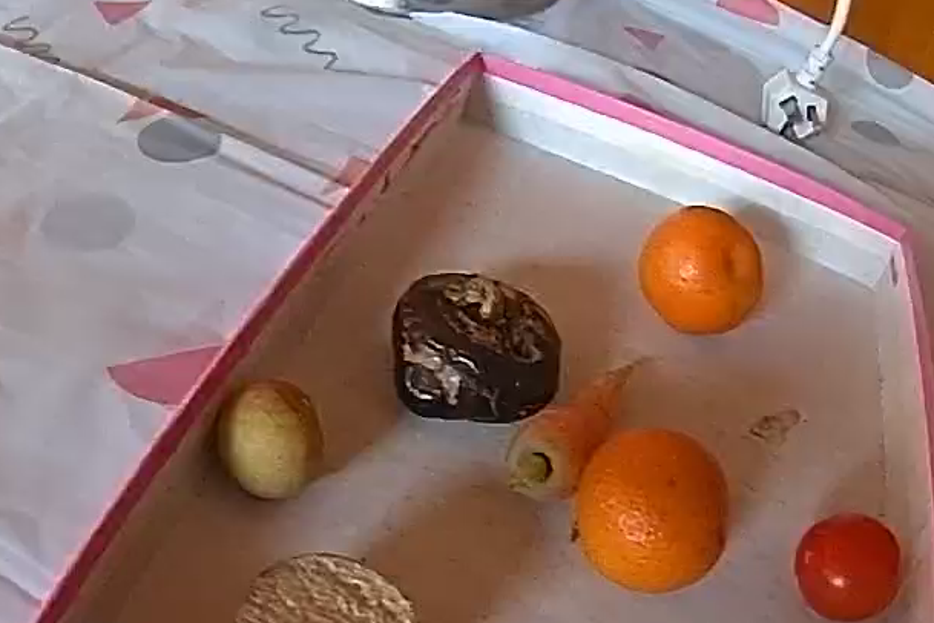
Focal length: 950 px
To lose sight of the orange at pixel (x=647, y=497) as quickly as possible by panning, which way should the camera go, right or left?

Left.

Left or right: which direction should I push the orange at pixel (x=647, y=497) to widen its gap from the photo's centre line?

Right.

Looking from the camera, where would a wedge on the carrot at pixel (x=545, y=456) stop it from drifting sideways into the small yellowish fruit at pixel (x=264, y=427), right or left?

Left.

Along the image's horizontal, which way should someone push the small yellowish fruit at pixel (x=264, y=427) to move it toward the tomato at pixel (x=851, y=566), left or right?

Right.

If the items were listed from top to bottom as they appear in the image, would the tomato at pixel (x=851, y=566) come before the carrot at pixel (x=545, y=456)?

No.

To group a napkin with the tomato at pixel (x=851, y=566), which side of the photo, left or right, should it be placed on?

Right.

